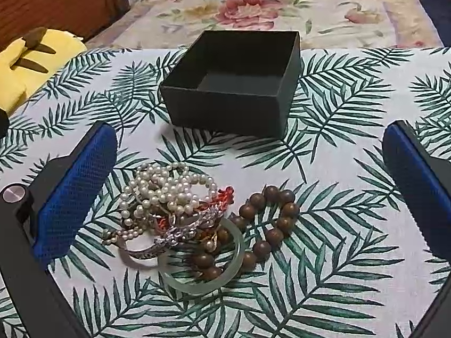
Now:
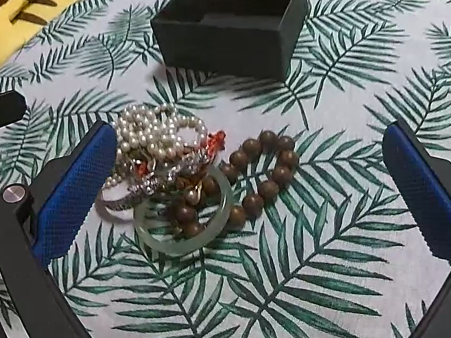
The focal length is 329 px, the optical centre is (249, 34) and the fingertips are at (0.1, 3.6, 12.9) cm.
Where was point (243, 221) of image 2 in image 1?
[254, 263]
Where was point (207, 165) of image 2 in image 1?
[221, 218]
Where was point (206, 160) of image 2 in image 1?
[220, 214]
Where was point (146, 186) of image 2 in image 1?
[170, 239]
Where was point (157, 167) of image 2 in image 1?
[177, 221]
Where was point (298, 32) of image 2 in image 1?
[293, 91]
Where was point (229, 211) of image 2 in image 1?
[242, 257]
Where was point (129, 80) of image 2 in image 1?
[139, 139]
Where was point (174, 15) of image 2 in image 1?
[180, 81]
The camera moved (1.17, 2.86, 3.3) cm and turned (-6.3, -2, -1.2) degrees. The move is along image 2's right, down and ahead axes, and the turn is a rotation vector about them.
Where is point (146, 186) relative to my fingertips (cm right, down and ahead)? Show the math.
In image 1: (170, 239)
Lens distortion: too large to triangulate
Depth ≈ 18.6 cm
Right of the camera ≈ -6.6 cm
Down from the camera ≈ 9.7 cm
From the fingertips = (right, down, depth) - fingertips = (-6.6, 9.7, 18.6) - (0.1, 3.6, 12.9) = (-6.7, 6.1, 5.7) cm
Would the fingertips close on that exact spot? no
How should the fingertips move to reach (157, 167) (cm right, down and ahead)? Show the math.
In image 1: (177, 221)
Lens distortion: too large to triangulate
Depth ≈ 20.2 cm
Right of the camera ≈ -6.2 cm
Down from the camera ≈ 9.0 cm
From the fingertips = (right, down, depth) - fingertips = (-6.2, 9.0, 20.2) - (0.1, 3.6, 12.9) = (-6.3, 5.4, 7.3) cm
Would the fingertips close on that exact spot? no
